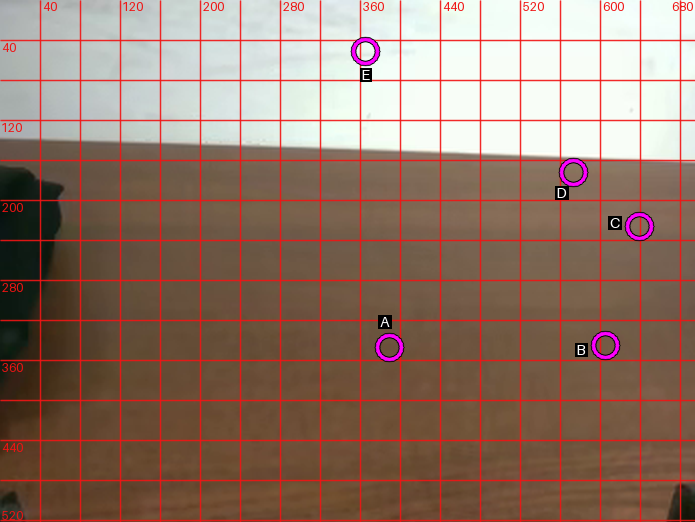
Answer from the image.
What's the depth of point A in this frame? 15.2in
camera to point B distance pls 15.9in
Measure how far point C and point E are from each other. 11.0in
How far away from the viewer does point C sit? 21.5in
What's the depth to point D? 24.9in
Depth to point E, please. 23.1in
